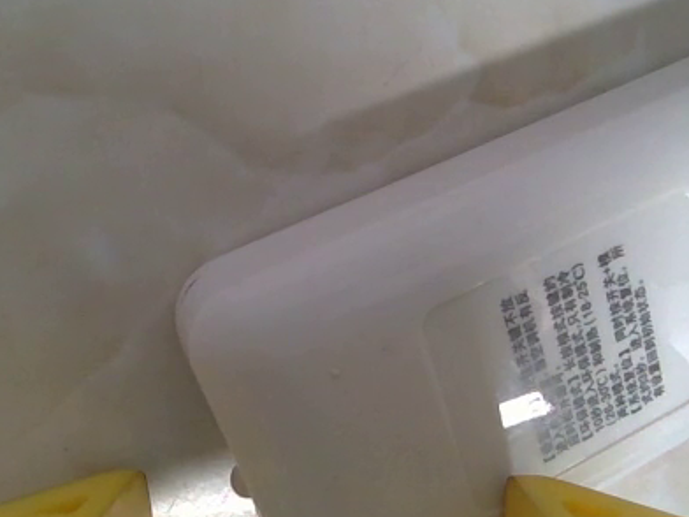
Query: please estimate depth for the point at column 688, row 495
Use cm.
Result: 13.1 cm
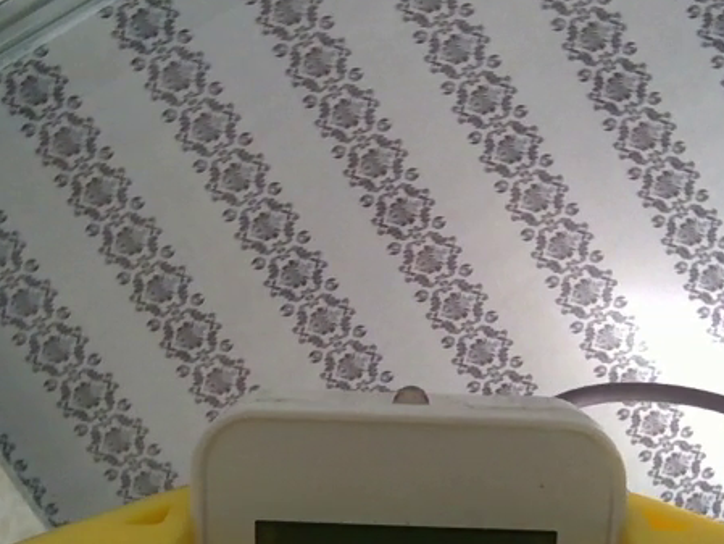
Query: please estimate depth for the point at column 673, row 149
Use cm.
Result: 67.6 cm
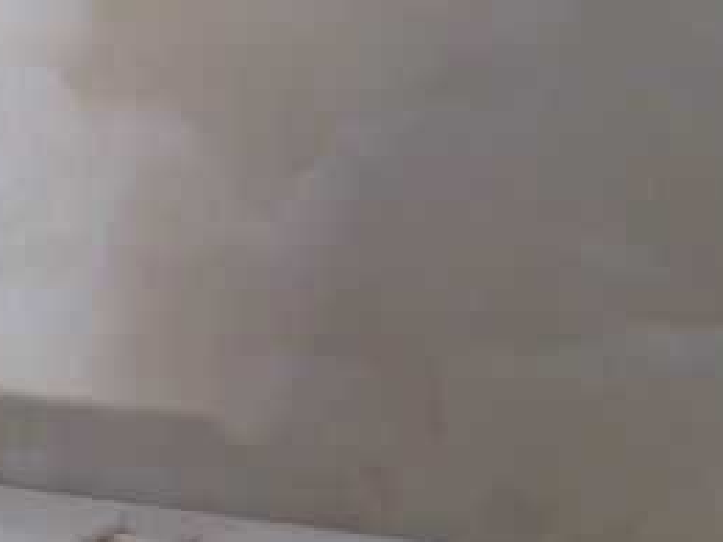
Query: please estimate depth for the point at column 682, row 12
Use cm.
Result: 9.4 cm
